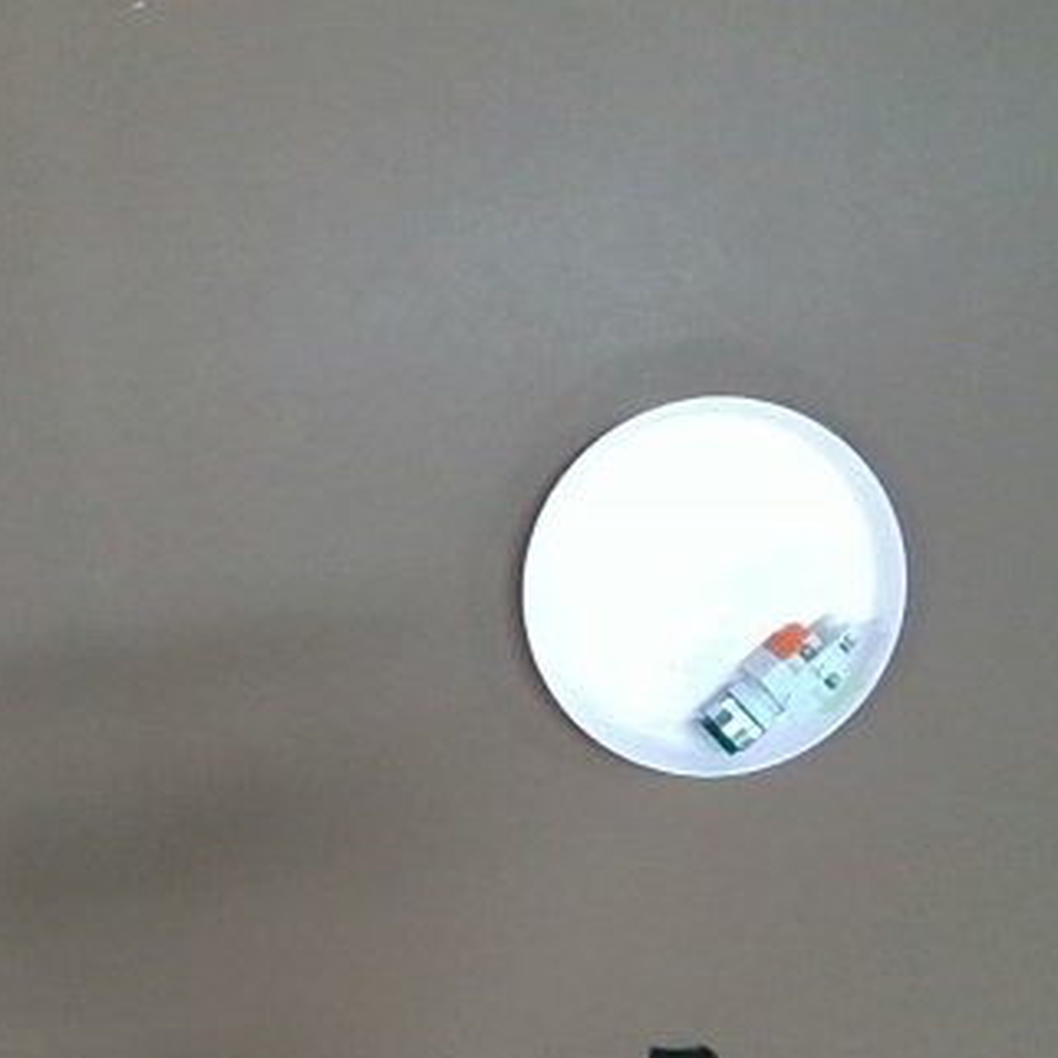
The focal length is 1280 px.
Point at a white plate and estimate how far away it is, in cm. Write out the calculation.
Position in the image: (720, 522)
Endpoints: (522, 588), (904, 588)
Span in pixels = 904 - 522 = 382 px
Physical span ≈ 18.6 cm
Distance from the camera = focal length * physical span / span in pixels = 1280 * 18.6 / 382 = 62.3 cm
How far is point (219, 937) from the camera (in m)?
0.665
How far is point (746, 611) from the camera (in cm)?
62.8
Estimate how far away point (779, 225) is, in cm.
60.6
